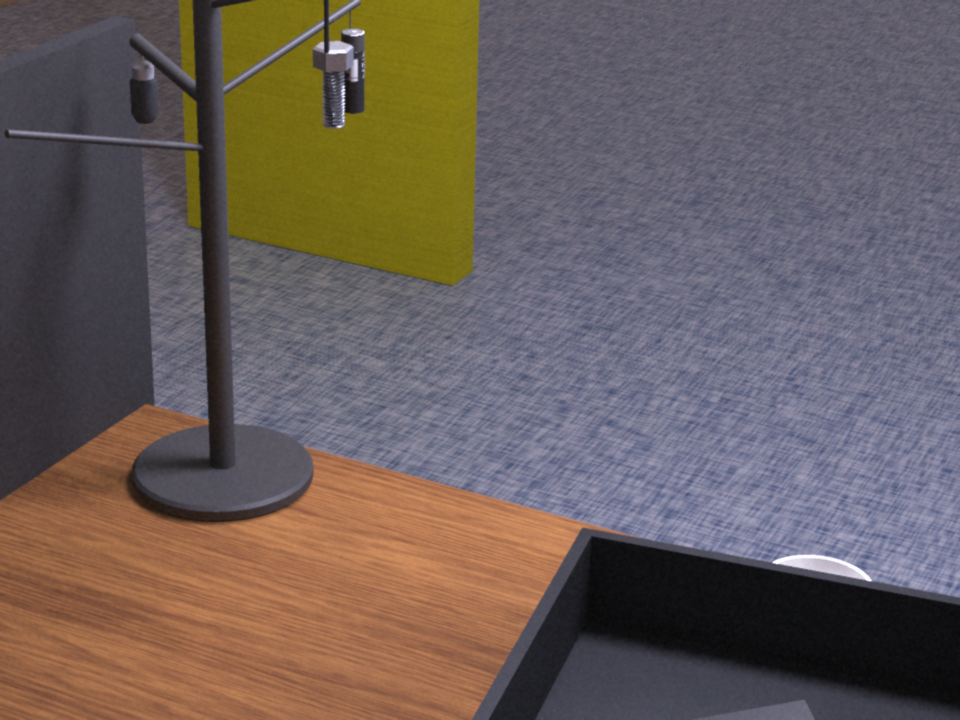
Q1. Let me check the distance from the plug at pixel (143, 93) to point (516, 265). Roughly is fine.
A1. 2.3m

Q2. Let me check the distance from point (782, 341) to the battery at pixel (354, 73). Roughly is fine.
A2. 2.0m

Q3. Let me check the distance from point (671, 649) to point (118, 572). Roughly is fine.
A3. 0.4m

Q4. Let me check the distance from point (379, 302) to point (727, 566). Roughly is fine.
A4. 2.3m

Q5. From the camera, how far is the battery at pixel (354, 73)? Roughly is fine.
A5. 1.6m

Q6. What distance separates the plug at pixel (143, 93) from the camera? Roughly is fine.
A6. 1.6m

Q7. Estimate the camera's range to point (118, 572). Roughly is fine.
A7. 1.5m

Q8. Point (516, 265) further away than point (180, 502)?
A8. yes

